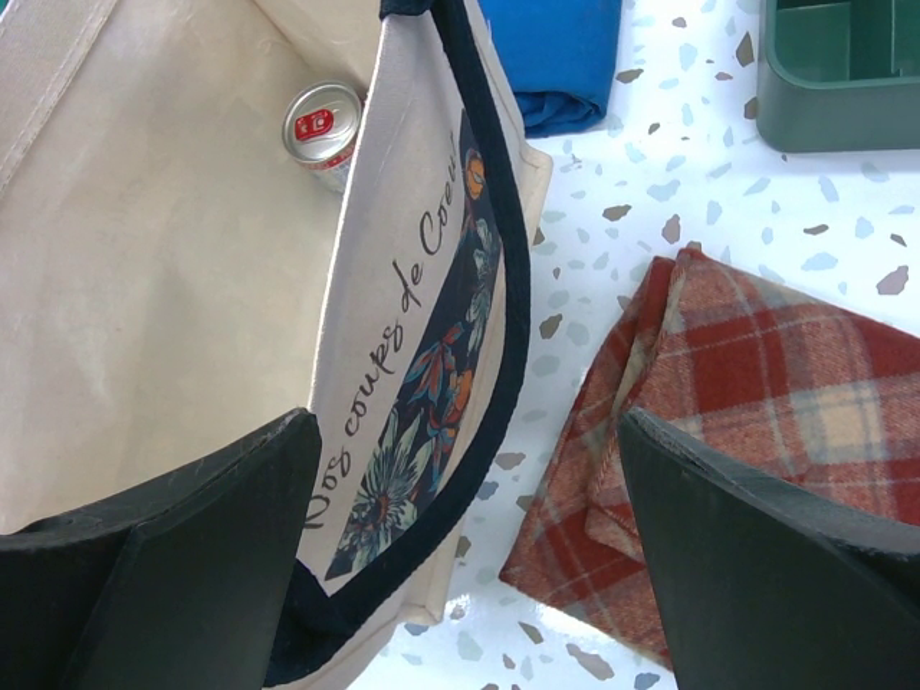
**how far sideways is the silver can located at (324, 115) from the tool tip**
left: 8.2 centimetres

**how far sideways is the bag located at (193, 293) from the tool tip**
left: 16.1 centimetres

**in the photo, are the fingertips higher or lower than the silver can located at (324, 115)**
lower

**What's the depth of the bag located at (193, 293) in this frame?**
roughly 32.8 centimetres

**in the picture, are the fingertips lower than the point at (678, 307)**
yes

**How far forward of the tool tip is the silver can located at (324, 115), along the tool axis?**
roughly 22.6 centimetres

